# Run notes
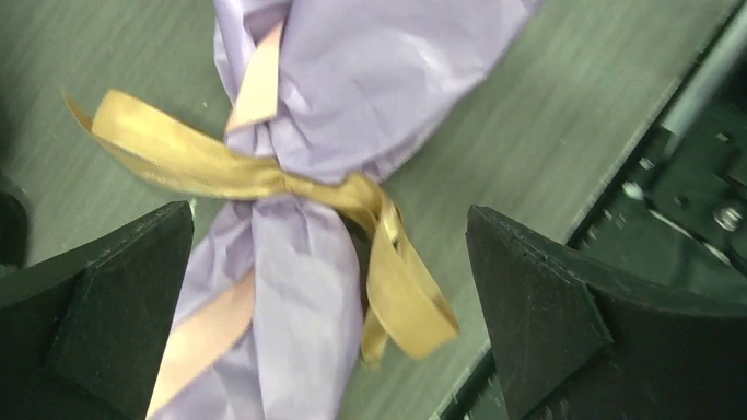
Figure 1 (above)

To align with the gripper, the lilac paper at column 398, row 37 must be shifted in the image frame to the left.
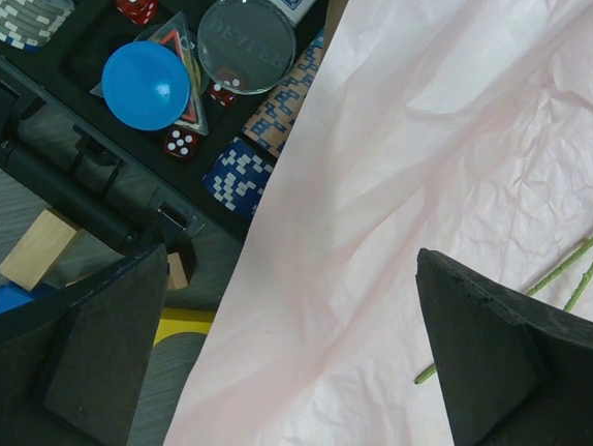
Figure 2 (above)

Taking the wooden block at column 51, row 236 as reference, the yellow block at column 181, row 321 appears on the right side in the photo.
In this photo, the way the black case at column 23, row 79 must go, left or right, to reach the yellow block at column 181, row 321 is right.
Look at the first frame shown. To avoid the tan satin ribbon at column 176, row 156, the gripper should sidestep right.
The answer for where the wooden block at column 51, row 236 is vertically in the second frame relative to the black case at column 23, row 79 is down.
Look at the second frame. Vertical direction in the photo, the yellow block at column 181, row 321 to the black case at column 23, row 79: up.
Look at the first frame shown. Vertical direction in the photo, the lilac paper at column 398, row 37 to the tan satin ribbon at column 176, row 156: down.
